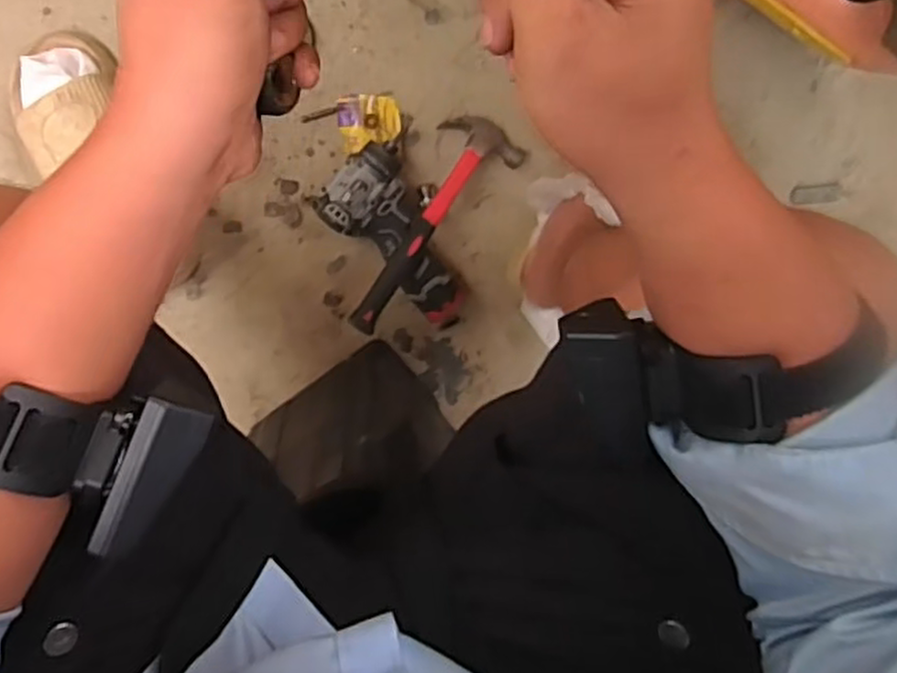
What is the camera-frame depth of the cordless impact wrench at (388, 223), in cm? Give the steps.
Edges: (323, 189), (459, 316)
Actual size across the view ≈ 21.7 cm
Size in the image = √((459 - 323)² + (316 - 189)²) = 186 px
Focal length ≈ 730 px
Distance = focal length · actual size / size in the image = 730 · 21.7 / 186 = 85.2 cm
